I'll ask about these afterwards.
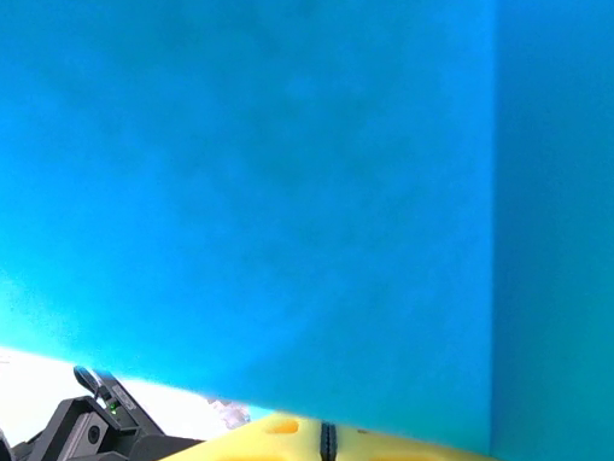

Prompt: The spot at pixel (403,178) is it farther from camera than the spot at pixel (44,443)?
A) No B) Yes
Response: A) No

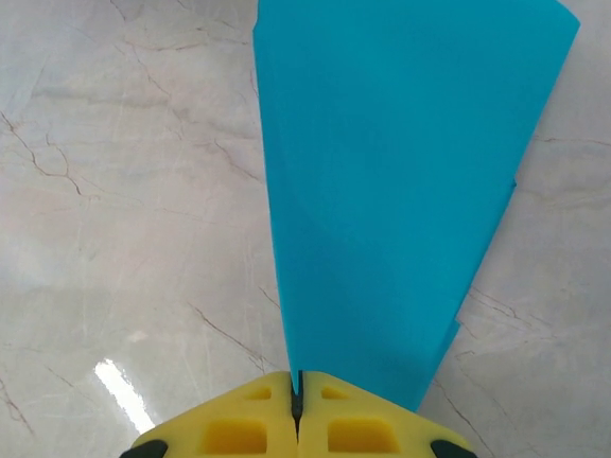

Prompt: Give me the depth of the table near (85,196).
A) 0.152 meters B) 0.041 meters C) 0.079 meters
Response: A) 0.152 meters

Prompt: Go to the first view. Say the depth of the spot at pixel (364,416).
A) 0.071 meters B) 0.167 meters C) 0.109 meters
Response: A) 0.071 meters

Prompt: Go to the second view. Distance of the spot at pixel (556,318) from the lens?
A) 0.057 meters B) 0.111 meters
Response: B) 0.111 meters

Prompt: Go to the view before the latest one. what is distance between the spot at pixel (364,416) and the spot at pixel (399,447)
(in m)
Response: 0.007 meters

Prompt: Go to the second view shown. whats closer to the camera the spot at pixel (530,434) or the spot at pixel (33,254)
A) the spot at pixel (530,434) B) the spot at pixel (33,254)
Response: A) the spot at pixel (530,434)

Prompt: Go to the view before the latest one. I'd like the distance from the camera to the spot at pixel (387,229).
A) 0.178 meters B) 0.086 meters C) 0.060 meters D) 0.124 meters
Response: C) 0.060 meters

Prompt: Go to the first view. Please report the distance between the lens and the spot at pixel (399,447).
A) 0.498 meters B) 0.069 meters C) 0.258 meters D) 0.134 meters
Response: B) 0.069 meters

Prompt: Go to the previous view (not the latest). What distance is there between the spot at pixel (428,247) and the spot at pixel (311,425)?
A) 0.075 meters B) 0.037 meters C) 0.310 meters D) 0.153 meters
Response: B) 0.037 meters

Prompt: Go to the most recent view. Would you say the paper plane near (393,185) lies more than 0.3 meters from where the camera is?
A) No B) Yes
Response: A) No

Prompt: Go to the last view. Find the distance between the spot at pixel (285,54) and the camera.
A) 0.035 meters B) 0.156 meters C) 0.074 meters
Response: B) 0.156 meters

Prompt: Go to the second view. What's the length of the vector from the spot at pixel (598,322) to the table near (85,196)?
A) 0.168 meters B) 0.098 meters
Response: A) 0.168 meters

